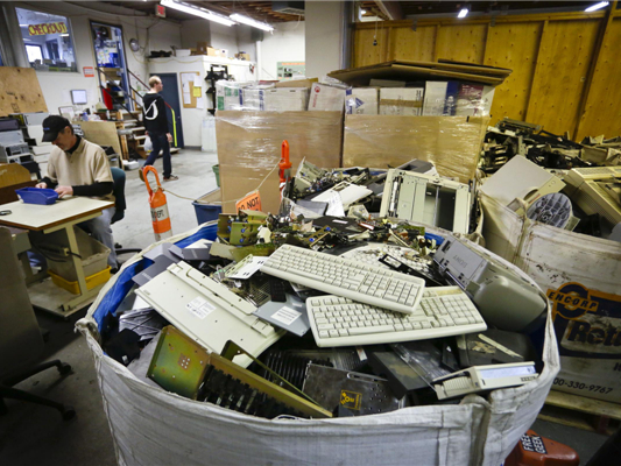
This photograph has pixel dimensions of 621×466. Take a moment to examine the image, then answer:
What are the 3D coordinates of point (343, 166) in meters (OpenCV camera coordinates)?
(0.23, -0.48, 2.46)

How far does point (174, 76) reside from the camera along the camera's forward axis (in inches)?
295

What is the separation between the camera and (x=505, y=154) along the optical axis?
9.57 ft

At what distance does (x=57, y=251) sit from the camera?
84.8 inches

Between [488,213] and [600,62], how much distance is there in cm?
388

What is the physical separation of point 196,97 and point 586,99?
269 inches

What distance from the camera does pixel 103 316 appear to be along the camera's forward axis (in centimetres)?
102

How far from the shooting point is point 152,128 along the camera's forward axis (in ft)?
16.6

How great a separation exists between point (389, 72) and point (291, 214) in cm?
129

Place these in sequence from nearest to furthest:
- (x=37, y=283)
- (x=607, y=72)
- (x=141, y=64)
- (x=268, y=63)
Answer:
(x=37, y=283) < (x=607, y=72) < (x=141, y=64) < (x=268, y=63)

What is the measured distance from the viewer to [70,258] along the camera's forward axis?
214 cm

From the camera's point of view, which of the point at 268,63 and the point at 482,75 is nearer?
the point at 482,75

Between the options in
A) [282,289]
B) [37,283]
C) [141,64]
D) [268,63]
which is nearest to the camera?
[282,289]

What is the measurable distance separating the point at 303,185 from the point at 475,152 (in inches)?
42.6

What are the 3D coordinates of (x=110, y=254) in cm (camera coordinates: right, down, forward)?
(-143, 15, 241)

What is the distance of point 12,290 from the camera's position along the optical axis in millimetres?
1312

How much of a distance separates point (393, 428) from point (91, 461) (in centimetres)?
131

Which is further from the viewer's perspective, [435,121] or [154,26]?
[154,26]

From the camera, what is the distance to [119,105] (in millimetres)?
6508

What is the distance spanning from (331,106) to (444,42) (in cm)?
300

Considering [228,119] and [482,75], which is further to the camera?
[228,119]

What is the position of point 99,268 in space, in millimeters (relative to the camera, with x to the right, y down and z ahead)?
(-1474, 247, 2356)

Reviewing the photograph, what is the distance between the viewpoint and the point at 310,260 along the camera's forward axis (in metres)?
1.04
